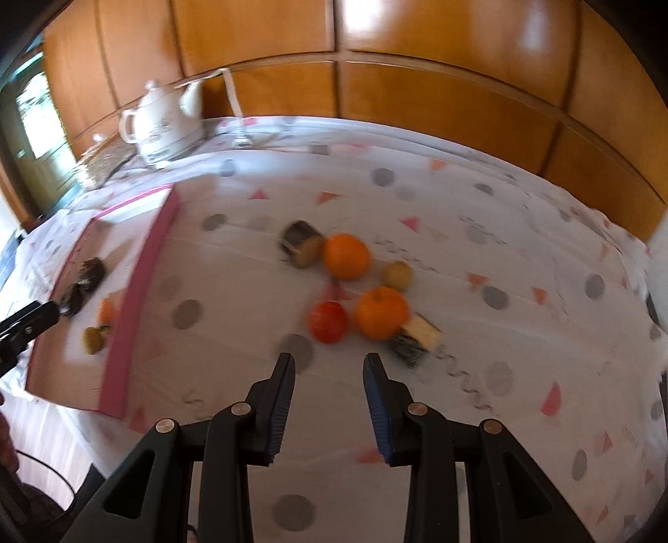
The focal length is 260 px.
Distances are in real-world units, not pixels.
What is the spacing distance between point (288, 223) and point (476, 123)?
0.354 metres

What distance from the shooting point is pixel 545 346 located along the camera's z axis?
0.173 meters

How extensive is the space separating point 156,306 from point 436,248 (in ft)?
0.930

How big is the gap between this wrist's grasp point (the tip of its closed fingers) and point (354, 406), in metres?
0.053

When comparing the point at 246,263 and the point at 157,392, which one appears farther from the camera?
the point at 246,263

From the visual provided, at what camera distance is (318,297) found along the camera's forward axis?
0.211 metres

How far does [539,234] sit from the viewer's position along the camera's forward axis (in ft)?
0.796

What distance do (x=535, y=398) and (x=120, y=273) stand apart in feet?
1.452

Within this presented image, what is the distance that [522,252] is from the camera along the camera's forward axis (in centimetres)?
23.9

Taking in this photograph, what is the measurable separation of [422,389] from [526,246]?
0.226m

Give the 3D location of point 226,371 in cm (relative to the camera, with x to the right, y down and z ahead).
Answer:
(-7.6, 5.9, 17.3)

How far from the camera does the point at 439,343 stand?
7.30 inches

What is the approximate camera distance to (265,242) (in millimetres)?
249

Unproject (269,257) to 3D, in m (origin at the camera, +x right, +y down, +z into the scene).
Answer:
(-0.055, -0.032, 0.237)

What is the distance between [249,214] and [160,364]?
185mm

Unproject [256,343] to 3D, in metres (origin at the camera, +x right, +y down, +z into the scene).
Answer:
(-0.055, 0.039, 0.187)

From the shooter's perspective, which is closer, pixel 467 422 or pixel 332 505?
pixel 332 505

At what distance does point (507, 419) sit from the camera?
5.64 inches

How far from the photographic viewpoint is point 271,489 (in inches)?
4.91

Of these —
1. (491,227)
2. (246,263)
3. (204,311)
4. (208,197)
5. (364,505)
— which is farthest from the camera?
(208,197)

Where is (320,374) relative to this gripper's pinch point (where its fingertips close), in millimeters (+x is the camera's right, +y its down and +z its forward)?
(-7, 21, 45)

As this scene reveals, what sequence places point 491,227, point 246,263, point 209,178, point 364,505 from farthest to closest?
point 209,178, point 491,227, point 246,263, point 364,505

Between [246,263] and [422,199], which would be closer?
[246,263]

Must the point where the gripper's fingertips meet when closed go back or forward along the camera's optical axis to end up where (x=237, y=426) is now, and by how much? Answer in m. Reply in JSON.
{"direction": "back", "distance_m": 0.062}

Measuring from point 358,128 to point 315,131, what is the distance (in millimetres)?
75

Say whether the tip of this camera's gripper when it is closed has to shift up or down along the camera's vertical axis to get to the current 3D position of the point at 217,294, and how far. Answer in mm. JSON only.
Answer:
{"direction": "up", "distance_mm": 34}

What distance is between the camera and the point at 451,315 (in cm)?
19.9
